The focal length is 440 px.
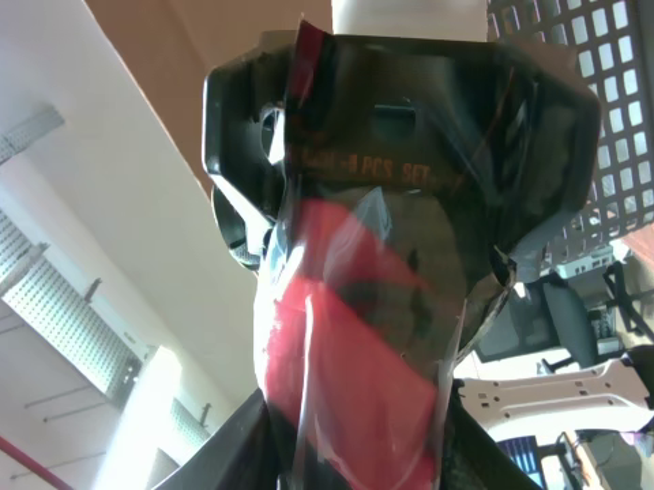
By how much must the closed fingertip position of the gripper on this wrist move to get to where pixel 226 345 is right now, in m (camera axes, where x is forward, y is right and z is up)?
(2.972, -0.684, -0.650)

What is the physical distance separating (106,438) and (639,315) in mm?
2974

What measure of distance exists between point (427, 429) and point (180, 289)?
9.731ft

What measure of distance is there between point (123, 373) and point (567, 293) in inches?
94.80

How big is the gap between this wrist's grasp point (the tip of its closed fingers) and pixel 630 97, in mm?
549

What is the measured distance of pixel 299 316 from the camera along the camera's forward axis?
0.250ft

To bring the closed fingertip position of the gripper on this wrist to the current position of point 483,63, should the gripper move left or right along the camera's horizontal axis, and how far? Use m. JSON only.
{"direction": "right", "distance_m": 0.027}

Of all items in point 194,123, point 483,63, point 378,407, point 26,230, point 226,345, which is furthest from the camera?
point 226,345

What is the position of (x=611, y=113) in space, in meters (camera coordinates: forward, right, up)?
(0.481, 0.324, 0.150)

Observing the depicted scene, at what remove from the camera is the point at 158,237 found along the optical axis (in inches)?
106.72

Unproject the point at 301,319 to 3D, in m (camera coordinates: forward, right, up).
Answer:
(0.076, -0.004, -0.013)

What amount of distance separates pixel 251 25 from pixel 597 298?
258.0cm

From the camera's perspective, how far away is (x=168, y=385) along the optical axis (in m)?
2.373

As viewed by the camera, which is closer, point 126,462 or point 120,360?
point 126,462

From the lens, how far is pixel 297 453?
72 mm

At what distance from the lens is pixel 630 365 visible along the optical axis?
456 mm

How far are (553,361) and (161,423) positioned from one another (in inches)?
91.37

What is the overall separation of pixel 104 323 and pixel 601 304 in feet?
9.193

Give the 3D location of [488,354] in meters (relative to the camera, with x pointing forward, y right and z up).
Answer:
(2.892, 1.083, -0.733)

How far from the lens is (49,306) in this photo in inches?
77.78

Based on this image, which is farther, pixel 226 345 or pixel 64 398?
pixel 226 345

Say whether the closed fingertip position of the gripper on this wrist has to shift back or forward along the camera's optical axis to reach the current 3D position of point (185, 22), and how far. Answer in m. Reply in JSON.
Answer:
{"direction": "forward", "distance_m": 0.749}

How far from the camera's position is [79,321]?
7.013 ft

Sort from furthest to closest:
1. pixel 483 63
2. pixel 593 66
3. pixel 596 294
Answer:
1. pixel 596 294
2. pixel 593 66
3. pixel 483 63

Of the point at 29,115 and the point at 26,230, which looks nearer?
the point at 26,230

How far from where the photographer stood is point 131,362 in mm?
2410

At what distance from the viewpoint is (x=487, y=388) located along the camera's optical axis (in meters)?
0.453
